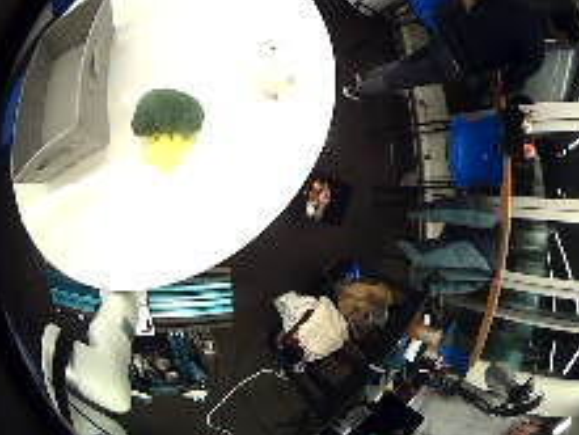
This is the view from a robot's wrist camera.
Range to the surface at (331,195)? [centimetres] 137.0 centimetres
Compute the depth of the small pale toy at (271,82) in camera coordinates. [centimetres] 37.7 centimetres
The surface at (292,365) vs the surface at (339,174): is the first one nearer the camera? Return a boolean. True
Identify the one closer to the camera: the surface at (271,79) or the surface at (504,79). The surface at (271,79)
What depth does the camera see the surface at (192,302) at? [centimetres] 48.9 centimetres
